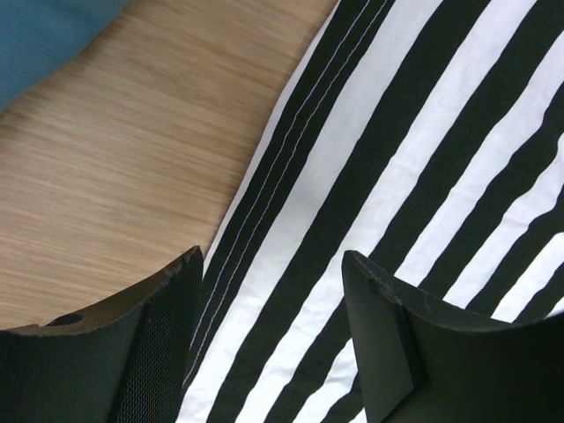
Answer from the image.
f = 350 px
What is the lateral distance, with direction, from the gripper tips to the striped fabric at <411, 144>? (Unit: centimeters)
Right: 6.6 cm

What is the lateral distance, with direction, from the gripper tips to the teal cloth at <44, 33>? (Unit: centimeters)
Left: 7.4 cm

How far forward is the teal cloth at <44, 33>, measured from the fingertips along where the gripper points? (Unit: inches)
1.4 in

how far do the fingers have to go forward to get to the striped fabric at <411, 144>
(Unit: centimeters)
4.9 cm

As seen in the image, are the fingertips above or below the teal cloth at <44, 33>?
Below

